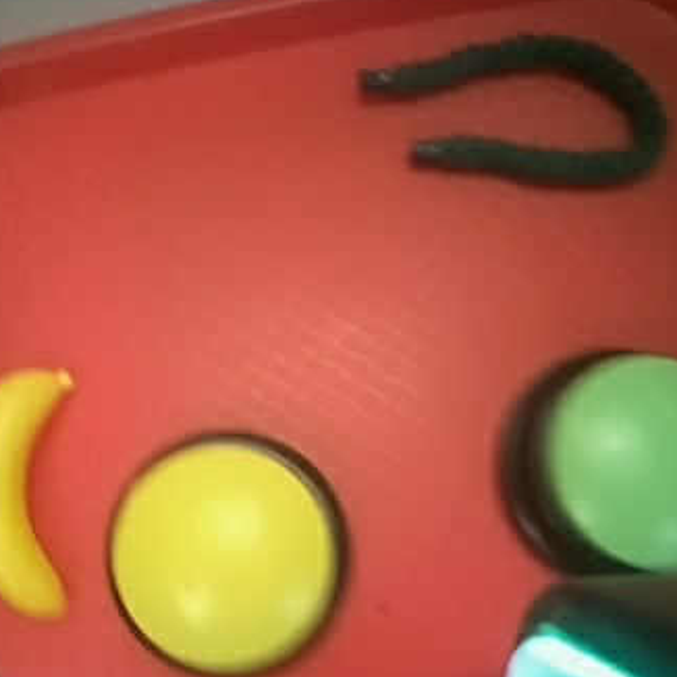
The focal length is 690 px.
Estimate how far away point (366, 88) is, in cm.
27.2
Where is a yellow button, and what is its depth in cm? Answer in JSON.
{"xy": [225, 551], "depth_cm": 21.8}
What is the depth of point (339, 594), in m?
0.243
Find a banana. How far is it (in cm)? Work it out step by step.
Position in the image: (11, 489)
Edges: (8, 602), (16, 371)
Apparent size = √((16 - 8)² + (602 - 371)²) = 231 px
Physical size ≈ 8.1 cm
Distance = focal length · physical size / apparent size = 690 · 8.1 / 231 = 24.2 cm
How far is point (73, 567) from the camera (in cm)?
25.1
